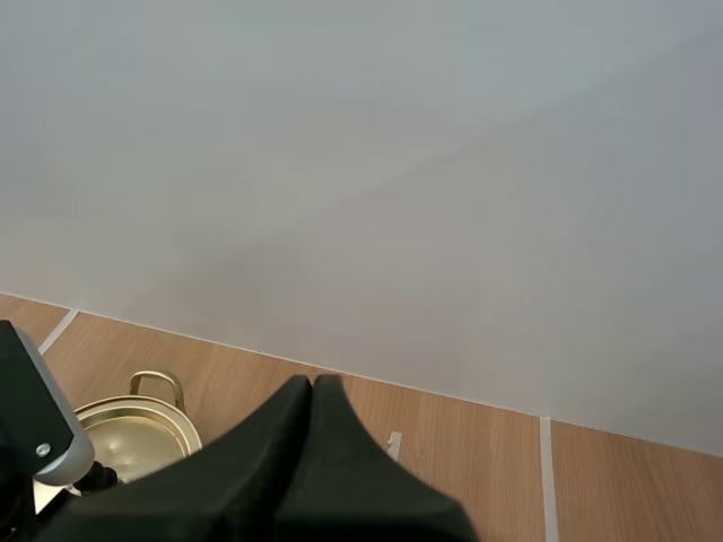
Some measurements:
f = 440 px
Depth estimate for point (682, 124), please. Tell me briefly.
The distance from the camera to point (682, 124) is 10.1 inches.
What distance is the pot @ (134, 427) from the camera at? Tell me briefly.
The camera depth at the pot @ (134, 427) is 16.1 inches.
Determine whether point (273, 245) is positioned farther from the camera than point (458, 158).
Yes
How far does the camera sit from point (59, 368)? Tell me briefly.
Point (59, 368) sits 20.6 inches from the camera.
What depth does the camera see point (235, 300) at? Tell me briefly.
Looking through the camera, point (235, 300) is about 19.1 inches away.
